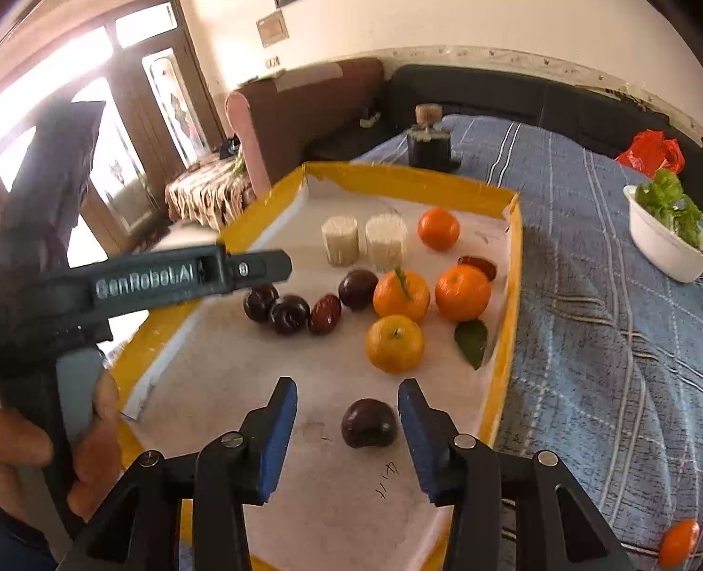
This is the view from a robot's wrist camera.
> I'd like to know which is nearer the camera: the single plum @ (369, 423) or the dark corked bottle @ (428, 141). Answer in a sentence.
The nearer to the camera, of the single plum @ (369, 423) and the dark corked bottle @ (428, 141), is the single plum.
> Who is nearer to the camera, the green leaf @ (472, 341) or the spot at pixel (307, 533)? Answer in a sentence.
In the depth comparison of the green leaf @ (472, 341) and the spot at pixel (307, 533), the closer one is the spot at pixel (307, 533).
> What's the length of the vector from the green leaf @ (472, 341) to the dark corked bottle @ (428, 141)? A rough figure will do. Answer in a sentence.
Taking depth into account, the green leaf @ (472, 341) and the dark corked bottle @ (428, 141) are 264 mm apart.
